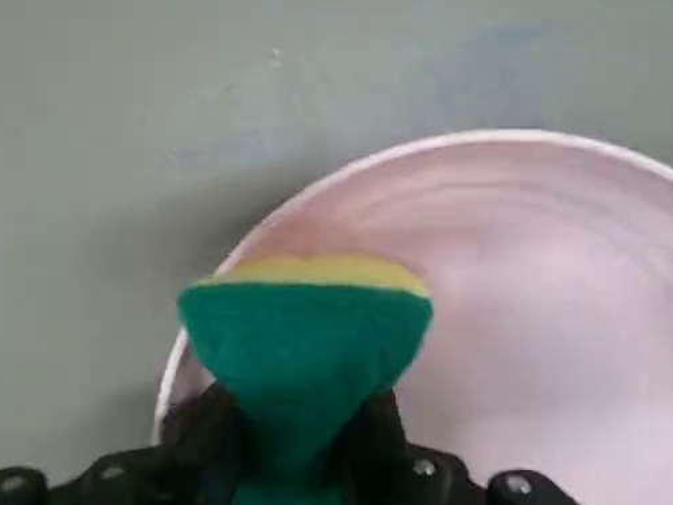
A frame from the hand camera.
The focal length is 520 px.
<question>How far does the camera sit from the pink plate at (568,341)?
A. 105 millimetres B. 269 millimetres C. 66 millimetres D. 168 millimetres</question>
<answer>D.</answer>
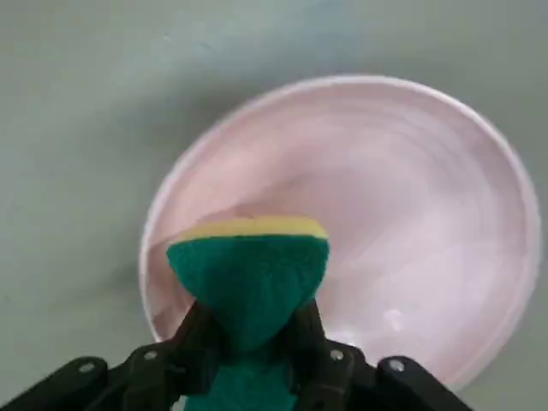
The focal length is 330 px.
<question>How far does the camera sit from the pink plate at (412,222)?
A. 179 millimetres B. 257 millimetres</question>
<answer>A.</answer>
